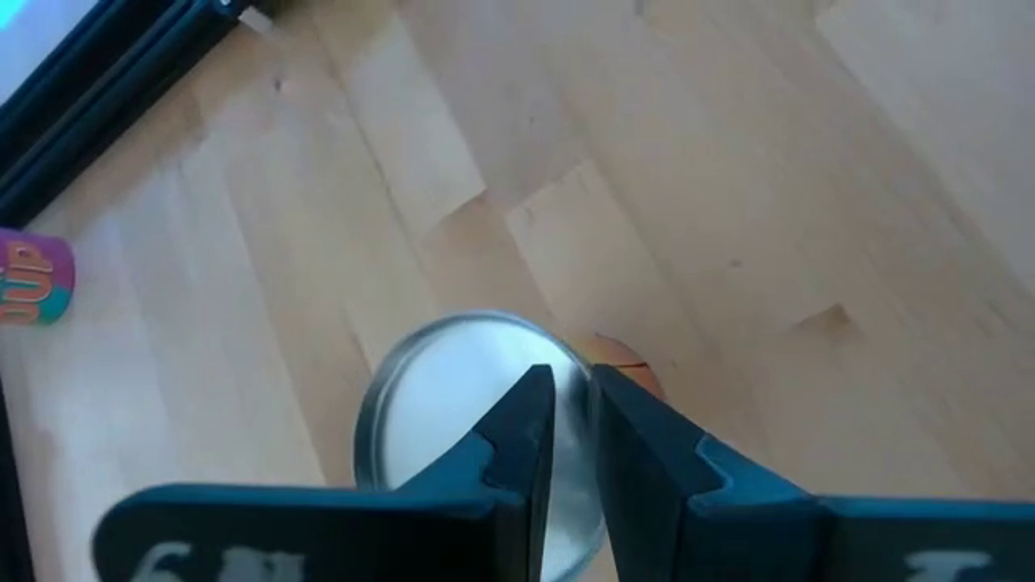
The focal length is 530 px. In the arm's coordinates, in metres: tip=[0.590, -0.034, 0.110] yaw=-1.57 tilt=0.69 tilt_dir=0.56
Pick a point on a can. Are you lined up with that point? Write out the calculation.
Can: at (38, 267)
Going straight down, the gripper lands at: (657, 397)
Error right in the image ~ -0.384 m
Error up in the image ~ 0.087 m
Image right, in the arm's axes = (cos(yaw), sin(yaw)) = (cos(-1.57), sin(-1.57)) = (0.001, -1.000)
Image up, in the arm's axes = (-sin(yaw), cos(yaw)) = (1.000, 0.001)
Move = error right * image right + error up * image up = -0.384 * (0.001, -1.000) + 0.087 * (1.000, 0.001) = (0.087, 0.384) m
Goal = tip + move = (0.590, -0.034) + (0.087, 0.384) = (0.677, 0.350) m
Distance to move = sqrt(0.087**2 + 0.384**2) = 0.394 m
Lined up (within 0.02 m)? 0.394 >= 0.02, so no
